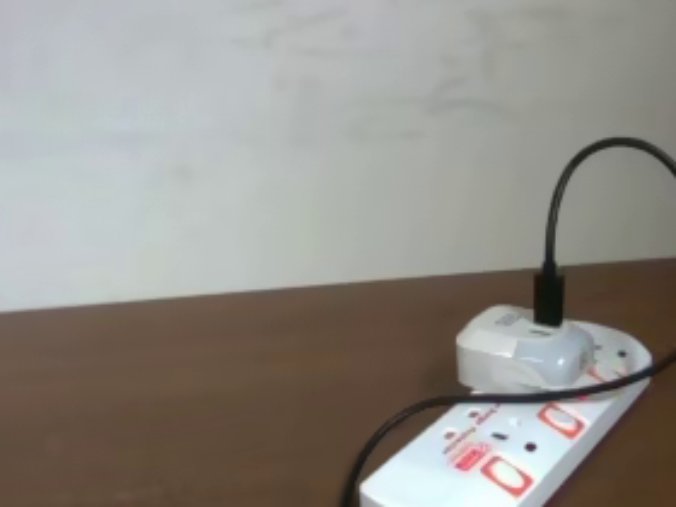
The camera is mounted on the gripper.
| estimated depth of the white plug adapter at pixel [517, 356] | 0.39 m |
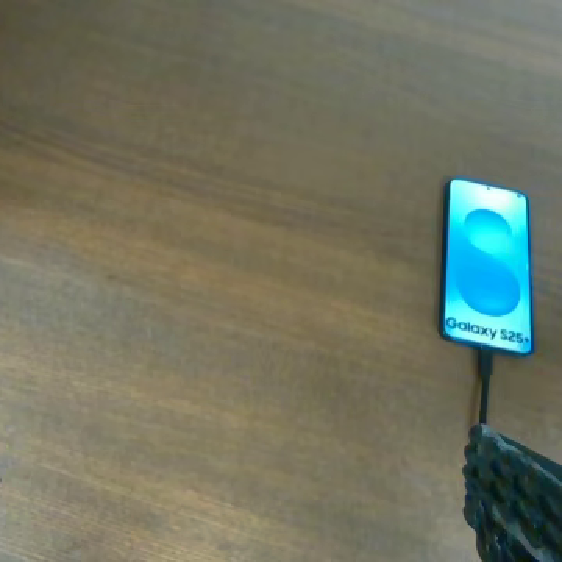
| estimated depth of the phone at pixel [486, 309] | 0.41 m |
